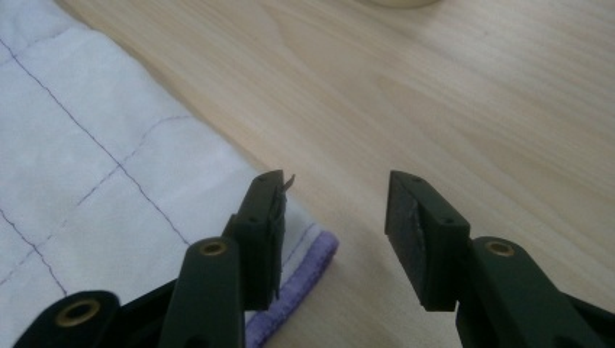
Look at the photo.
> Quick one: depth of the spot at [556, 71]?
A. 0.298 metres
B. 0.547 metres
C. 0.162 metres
C
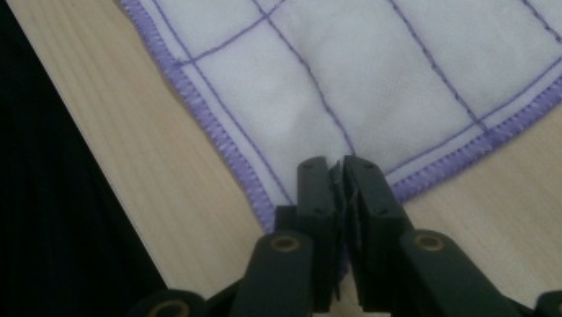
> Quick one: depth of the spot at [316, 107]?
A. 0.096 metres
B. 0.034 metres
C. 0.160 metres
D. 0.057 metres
C
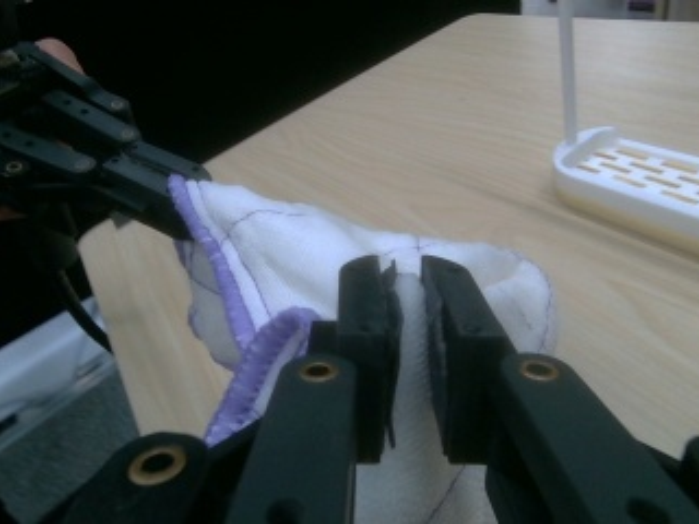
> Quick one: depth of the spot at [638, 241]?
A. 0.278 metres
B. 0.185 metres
A
